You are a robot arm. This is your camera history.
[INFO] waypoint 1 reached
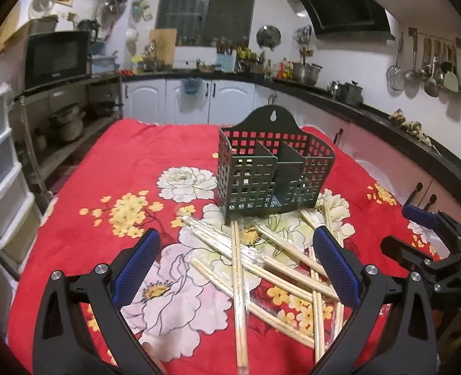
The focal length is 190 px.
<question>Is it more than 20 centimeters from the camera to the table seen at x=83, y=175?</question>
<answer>yes</answer>
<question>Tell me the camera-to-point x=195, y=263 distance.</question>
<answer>21.1 centimeters</answer>
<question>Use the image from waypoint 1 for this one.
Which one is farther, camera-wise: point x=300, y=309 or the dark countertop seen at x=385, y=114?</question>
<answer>the dark countertop seen at x=385, y=114</answer>
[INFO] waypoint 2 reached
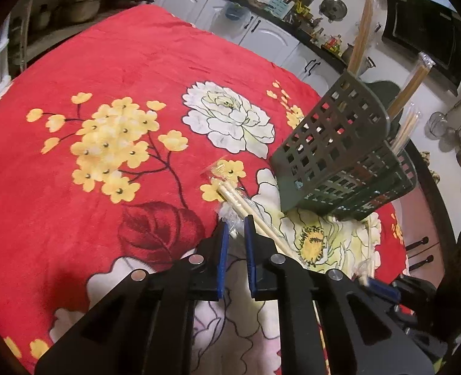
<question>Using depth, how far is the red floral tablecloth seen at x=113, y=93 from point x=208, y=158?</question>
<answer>10.8 centimeters</answer>
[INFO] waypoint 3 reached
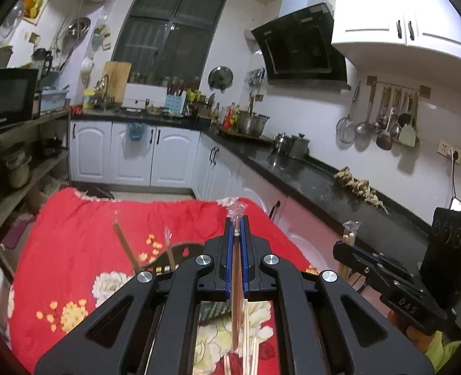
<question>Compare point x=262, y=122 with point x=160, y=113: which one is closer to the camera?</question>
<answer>point x=262, y=122</answer>
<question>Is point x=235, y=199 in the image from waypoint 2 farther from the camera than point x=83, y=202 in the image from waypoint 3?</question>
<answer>no</answer>
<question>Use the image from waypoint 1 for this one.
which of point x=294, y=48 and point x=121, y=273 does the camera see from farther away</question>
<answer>point x=294, y=48</answer>
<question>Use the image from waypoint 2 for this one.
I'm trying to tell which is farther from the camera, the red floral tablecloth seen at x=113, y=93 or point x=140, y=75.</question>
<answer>point x=140, y=75</answer>
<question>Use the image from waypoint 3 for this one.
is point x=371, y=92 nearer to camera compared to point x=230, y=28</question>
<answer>yes</answer>
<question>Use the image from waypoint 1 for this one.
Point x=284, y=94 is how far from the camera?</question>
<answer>105.4 centimeters</answer>
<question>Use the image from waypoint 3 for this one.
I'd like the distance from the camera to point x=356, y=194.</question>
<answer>74.8 centimeters</answer>
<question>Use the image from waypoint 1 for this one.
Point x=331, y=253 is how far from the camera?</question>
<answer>8.0 centimeters</answer>
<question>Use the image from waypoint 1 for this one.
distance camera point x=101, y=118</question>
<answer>115.8 centimeters</answer>
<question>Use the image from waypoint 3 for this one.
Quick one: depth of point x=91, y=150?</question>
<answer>129.1 centimeters</answer>
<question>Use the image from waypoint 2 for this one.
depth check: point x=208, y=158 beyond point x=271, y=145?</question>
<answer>no</answer>
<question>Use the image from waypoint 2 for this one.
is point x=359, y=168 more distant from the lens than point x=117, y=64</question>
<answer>no</answer>
